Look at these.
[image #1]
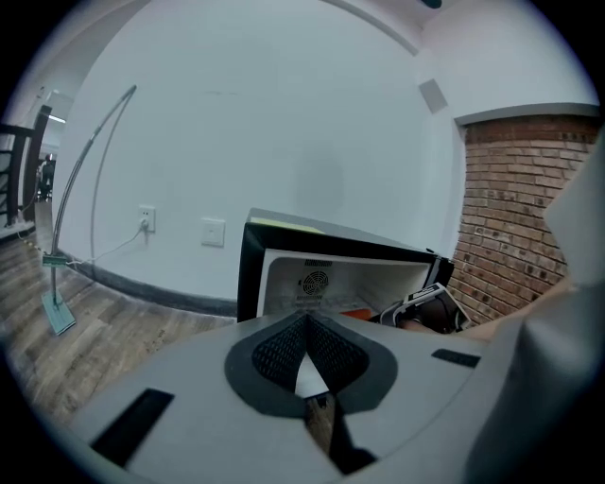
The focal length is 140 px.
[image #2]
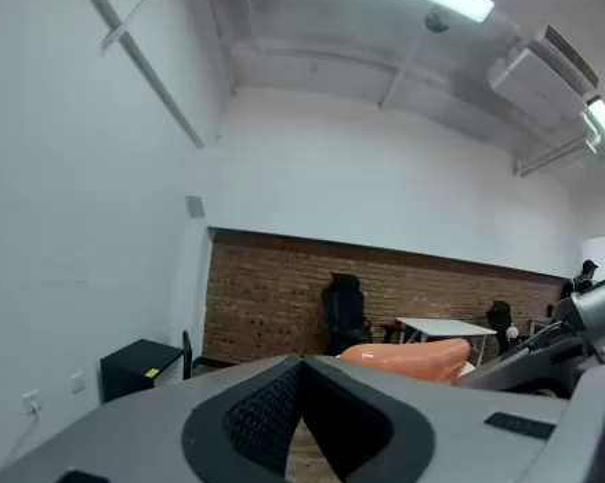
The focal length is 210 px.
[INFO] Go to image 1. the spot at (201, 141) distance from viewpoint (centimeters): 38.0
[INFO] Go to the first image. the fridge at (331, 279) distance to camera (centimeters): 43.3
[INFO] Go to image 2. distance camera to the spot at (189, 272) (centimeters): 174.9
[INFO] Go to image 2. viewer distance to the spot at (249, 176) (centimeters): 194.1
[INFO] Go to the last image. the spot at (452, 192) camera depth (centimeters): 203.1
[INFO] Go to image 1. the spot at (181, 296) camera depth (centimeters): 46.9
